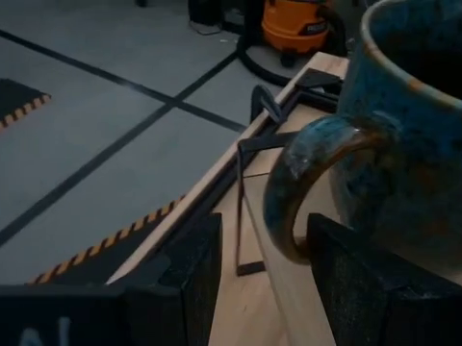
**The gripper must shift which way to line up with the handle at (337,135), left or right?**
right

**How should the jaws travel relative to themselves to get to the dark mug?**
right by 1.6 inches, up by 1.4 inches, back by 0.6 inches

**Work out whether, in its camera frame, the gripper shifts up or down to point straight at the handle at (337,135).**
up

